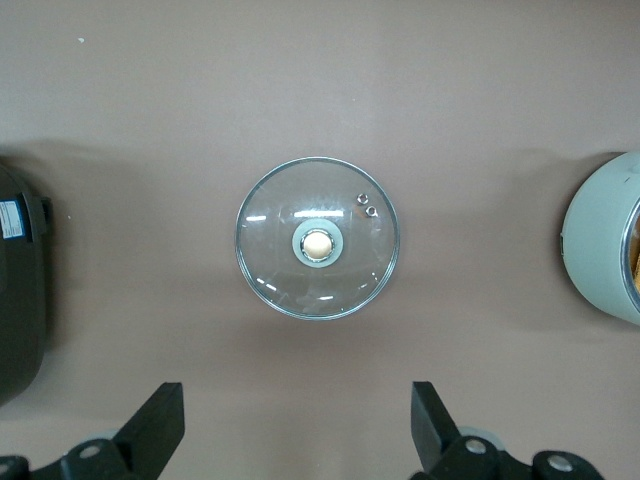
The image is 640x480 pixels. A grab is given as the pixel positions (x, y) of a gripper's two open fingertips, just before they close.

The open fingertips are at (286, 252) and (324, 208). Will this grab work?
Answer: No

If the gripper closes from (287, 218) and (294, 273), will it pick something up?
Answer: No

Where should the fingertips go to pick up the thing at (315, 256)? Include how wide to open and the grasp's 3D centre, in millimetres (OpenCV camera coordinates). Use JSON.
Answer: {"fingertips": [[297, 264], [336, 222]], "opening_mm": 80, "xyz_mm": [-8, -1, 537]}

